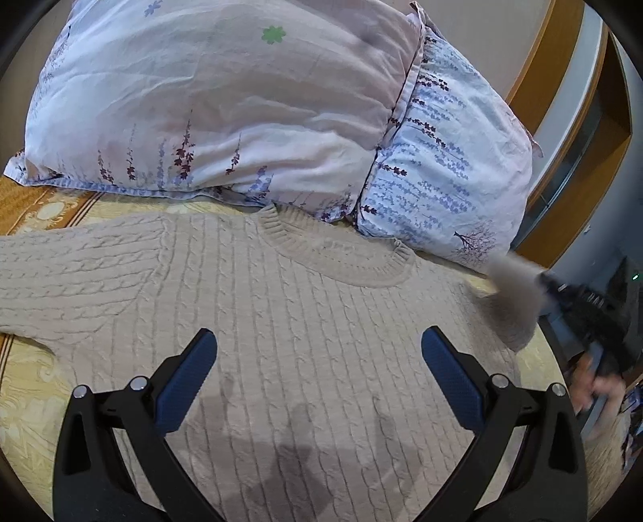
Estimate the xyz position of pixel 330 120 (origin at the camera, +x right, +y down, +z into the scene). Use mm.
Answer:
(11, -166, 255)

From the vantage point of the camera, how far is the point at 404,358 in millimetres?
215

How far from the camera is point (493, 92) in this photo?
0.289 metres

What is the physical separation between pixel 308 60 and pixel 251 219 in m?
0.184

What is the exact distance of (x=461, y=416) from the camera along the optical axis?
64 mm

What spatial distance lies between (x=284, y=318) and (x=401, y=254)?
206 mm

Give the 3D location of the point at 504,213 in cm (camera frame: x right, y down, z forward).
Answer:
(33.7, -8.9, 35.4)

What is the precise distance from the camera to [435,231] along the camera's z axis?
338mm

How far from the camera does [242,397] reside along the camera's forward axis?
0.138m

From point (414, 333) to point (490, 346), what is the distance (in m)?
0.153

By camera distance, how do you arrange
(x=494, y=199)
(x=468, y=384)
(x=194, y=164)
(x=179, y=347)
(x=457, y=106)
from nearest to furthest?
(x=468, y=384)
(x=179, y=347)
(x=194, y=164)
(x=457, y=106)
(x=494, y=199)

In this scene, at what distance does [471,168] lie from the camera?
311mm

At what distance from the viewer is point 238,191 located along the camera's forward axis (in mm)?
267

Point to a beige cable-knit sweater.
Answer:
(281,321)

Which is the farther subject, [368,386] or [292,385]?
[368,386]

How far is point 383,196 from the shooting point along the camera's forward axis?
31.8cm

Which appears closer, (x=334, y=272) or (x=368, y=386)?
(x=368, y=386)

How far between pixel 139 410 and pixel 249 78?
0.258 metres
